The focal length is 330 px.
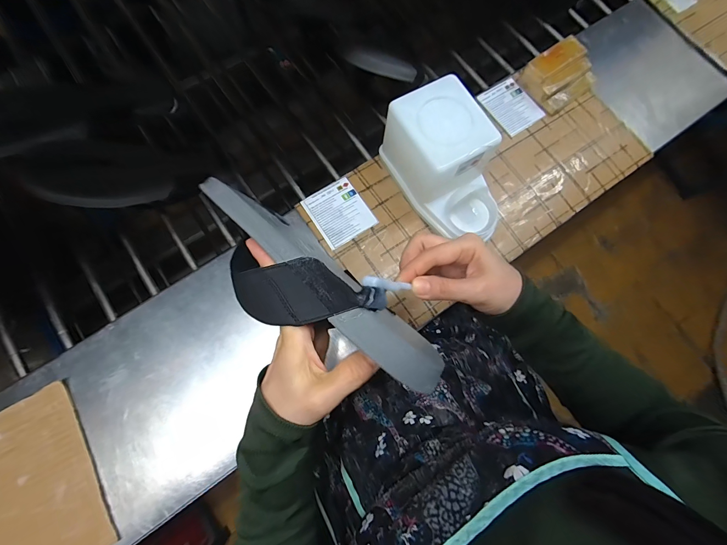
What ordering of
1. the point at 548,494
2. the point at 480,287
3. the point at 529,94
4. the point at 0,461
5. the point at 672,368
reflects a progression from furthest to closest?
the point at 672,368 > the point at 529,94 > the point at 0,461 > the point at 480,287 > the point at 548,494

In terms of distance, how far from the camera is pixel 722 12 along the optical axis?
2.012 feet

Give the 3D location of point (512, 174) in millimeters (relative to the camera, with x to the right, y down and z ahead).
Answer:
(220, -144, 485)

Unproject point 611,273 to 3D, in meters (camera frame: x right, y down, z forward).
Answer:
(1.022, 0.003, 1.352)

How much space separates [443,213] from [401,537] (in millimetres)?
341

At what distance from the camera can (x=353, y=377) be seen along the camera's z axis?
218 mm

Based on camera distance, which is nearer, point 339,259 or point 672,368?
point 339,259

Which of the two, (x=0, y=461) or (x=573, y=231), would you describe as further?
(x=573, y=231)

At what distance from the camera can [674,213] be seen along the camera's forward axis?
137.0 cm

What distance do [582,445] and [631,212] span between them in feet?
5.038

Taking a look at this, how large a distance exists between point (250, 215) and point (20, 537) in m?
0.438

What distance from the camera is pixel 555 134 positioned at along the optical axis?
1.666 ft

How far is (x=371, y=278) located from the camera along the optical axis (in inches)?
8.54

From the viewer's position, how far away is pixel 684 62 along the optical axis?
57.2 cm

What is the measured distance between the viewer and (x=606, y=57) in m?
0.562

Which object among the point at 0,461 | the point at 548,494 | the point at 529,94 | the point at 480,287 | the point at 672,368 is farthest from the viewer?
the point at 672,368

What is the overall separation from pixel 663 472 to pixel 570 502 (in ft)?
0.208

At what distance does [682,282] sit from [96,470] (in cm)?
186.6

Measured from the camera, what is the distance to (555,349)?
308 mm

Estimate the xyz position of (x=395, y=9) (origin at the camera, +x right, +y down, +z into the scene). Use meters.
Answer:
(0.060, -0.497, 0.620)

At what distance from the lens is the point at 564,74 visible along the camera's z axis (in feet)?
1.666

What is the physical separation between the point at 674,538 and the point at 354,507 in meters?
0.311
